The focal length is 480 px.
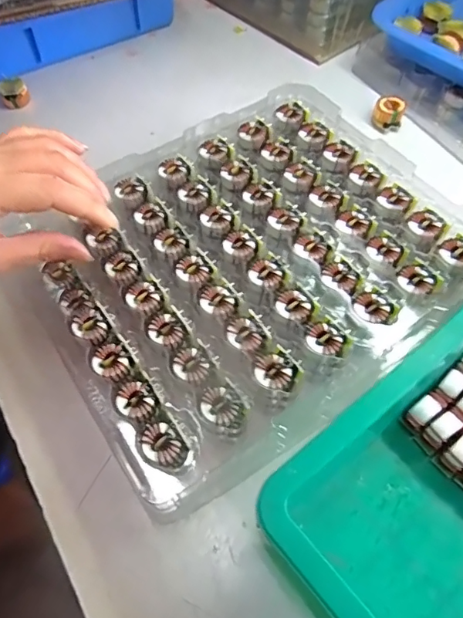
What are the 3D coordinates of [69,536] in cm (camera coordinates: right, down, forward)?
(-10.0, 14.0, 29.3)

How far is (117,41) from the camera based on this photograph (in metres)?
0.58

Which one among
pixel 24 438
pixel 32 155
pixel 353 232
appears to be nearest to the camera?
pixel 32 155

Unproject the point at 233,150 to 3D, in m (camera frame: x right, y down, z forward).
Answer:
(0.001, -0.134, 0.410)

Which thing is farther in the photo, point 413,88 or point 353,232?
point 413,88

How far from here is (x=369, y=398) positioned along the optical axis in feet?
0.85

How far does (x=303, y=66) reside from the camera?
54.9 cm

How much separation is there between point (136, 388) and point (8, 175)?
14.0 centimetres

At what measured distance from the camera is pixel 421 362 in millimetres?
268

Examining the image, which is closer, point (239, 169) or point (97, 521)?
point (97, 521)

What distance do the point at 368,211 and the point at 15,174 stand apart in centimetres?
25.1

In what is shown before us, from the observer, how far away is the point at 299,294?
1.093 ft

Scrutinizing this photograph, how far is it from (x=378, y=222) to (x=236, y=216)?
0.11 m

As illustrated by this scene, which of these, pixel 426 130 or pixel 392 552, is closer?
pixel 392 552

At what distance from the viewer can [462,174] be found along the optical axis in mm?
458

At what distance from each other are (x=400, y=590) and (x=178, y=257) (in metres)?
0.25

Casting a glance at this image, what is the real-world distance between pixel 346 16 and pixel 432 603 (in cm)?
53.3

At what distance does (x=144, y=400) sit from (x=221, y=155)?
0.22 meters

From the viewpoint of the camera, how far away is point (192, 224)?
36.7cm

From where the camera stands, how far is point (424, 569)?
283 mm

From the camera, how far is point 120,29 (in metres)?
0.57

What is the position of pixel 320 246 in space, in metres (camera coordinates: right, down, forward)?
(0.064, -0.045, 0.355)

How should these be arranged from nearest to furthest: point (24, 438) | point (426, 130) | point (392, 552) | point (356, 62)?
point (392, 552) < point (24, 438) < point (426, 130) < point (356, 62)
